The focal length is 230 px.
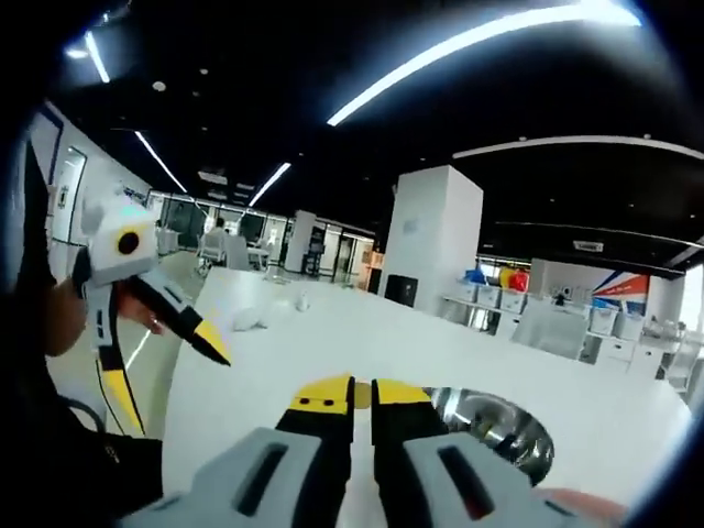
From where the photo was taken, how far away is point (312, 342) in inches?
22.94

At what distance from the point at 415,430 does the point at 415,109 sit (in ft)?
9.276

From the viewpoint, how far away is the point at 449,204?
9.648 feet

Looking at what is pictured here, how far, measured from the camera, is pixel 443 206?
290.8 centimetres

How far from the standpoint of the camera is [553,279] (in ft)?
20.399

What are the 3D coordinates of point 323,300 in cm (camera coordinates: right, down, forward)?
(-19.9, 18.3, 116.8)

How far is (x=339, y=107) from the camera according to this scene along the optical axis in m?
2.167

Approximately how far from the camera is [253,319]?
1.991 ft

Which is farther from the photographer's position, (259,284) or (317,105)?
(317,105)

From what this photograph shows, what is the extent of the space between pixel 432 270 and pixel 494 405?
276.7cm

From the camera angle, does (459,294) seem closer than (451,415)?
No

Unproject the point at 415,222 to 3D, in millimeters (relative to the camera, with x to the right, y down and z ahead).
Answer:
(764, -618, 3290)

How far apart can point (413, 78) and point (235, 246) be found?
2.426 m

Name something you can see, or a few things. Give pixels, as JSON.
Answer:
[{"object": "QQ candy", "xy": [362, 396]}]

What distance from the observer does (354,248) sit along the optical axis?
5748 millimetres

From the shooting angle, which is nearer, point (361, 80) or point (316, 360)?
point (316, 360)

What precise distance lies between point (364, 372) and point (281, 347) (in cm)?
20.8

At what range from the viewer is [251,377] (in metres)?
0.341
